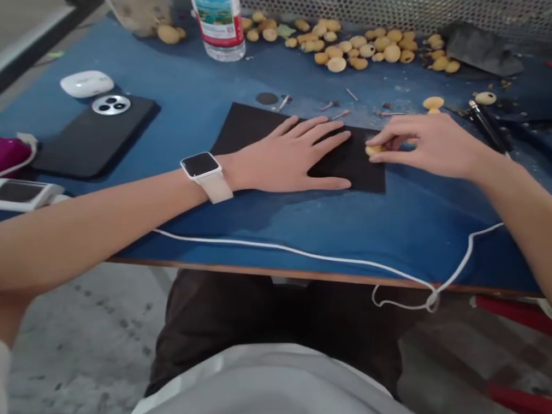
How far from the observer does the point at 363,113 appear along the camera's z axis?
0.366 m

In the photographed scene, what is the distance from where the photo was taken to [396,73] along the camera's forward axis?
40.4 cm

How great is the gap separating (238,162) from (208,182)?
4.6 cm

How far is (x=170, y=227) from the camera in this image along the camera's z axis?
0.305 metres

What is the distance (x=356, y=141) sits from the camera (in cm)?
33.9

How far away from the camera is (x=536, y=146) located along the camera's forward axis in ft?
1.159

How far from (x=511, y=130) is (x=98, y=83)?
0.611m

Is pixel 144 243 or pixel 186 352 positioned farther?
pixel 186 352

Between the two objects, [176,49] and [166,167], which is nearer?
[166,167]

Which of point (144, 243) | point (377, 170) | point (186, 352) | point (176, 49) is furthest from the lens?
point (186, 352)

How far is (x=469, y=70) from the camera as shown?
15.96 inches

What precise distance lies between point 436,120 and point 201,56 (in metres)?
0.396

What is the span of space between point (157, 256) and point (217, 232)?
6.5 centimetres

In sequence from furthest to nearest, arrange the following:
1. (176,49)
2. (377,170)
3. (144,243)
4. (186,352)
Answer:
1. (186,352)
2. (176,49)
3. (377,170)
4. (144,243)

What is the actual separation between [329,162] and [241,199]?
0.125m

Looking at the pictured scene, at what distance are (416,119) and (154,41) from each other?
1.513 feet

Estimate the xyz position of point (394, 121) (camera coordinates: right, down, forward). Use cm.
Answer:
(13.9, -13.2, 28.4)

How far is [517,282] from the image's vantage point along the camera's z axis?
0.291 meters

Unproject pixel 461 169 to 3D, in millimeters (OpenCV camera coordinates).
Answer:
(196, -52, 261)

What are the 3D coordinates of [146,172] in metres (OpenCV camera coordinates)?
(-0.155, -0.057, 0.331)

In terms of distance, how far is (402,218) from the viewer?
1.017 ft

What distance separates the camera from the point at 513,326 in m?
1.052

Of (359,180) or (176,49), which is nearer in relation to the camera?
(359,180)
